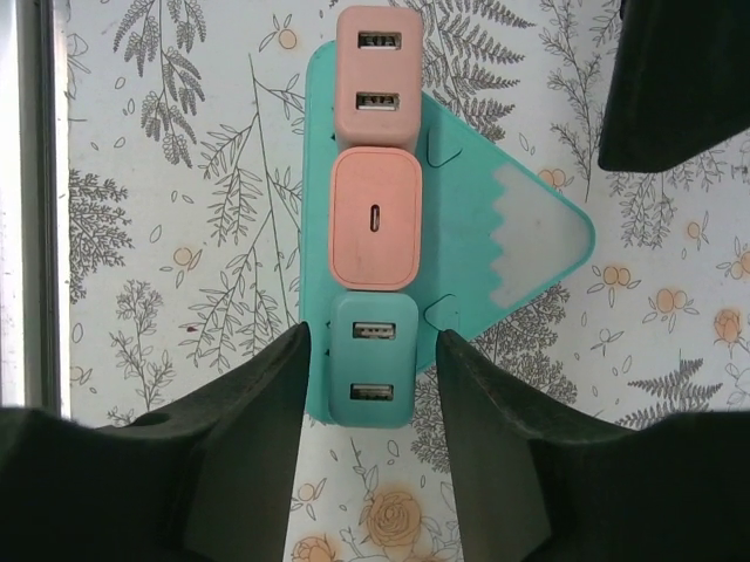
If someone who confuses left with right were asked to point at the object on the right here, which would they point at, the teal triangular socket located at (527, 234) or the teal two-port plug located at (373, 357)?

the teal two-port plug

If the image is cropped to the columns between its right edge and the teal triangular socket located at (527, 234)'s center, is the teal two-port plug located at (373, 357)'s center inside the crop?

no

